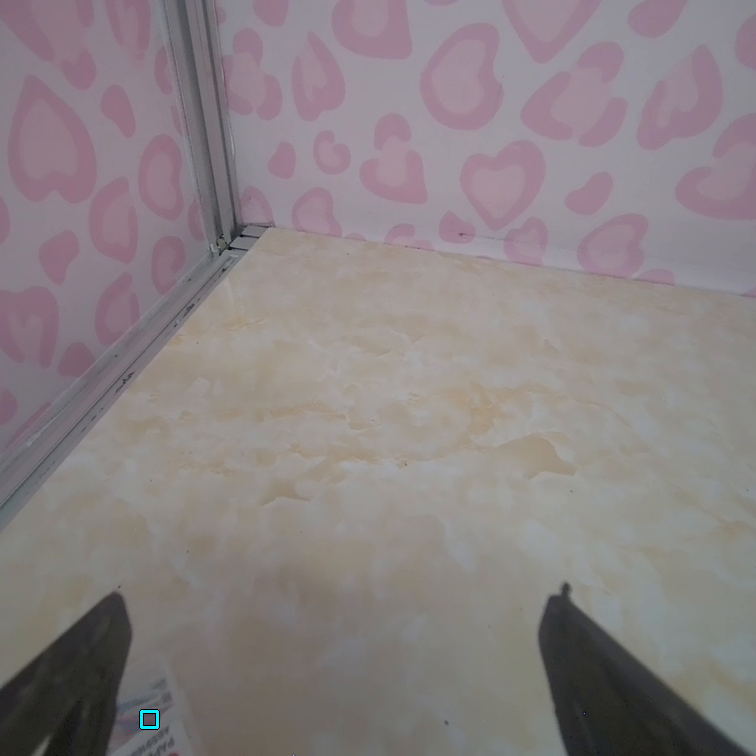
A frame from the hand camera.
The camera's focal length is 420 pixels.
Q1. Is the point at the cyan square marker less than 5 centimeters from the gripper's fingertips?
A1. Nope

